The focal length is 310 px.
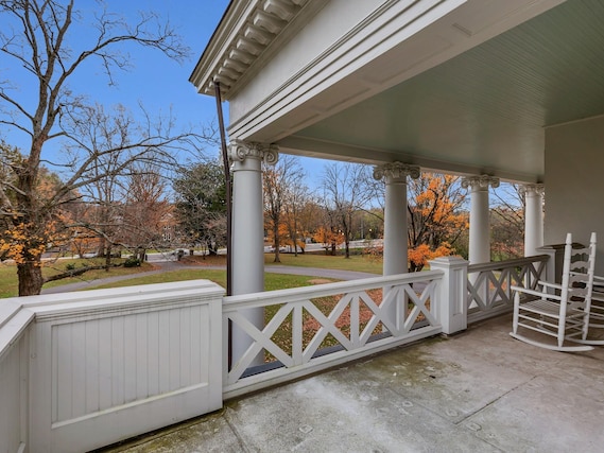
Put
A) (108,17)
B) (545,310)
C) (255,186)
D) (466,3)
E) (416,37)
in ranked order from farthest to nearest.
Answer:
1. (108,17)
2. (255,186)
3. (545,310)
4. (416,37)
5. (466,3)

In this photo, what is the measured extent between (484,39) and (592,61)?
2.23m

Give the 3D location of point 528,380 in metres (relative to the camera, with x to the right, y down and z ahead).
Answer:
(1.85, 1.26, 2.48)

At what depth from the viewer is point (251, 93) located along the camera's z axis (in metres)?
3.95

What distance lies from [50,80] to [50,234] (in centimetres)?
349

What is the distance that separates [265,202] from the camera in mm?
17941

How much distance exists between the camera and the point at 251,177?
14.6ft

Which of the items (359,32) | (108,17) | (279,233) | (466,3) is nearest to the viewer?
(466,3)

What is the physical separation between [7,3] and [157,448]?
828 centimetres

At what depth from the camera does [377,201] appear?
15.8 metres

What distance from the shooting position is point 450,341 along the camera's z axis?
11.1 feet

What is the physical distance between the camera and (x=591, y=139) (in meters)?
5.09

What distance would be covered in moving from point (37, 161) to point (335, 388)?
25.7 ft

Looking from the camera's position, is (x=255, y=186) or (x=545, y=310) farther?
(x=255, y=186)

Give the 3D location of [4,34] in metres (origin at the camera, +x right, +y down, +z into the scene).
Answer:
(-5.77, -3.74, 6.32)

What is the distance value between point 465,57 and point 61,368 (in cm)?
394

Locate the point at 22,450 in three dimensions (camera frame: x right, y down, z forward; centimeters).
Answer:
(-141, 113, 164)

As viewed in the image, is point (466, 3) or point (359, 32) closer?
point (466, 3)

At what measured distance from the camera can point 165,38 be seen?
7.19 meters

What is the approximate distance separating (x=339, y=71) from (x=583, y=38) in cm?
220

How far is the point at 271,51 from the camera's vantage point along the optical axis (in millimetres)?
3338

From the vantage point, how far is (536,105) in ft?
14.0

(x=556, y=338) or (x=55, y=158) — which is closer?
(x=556, y=338)
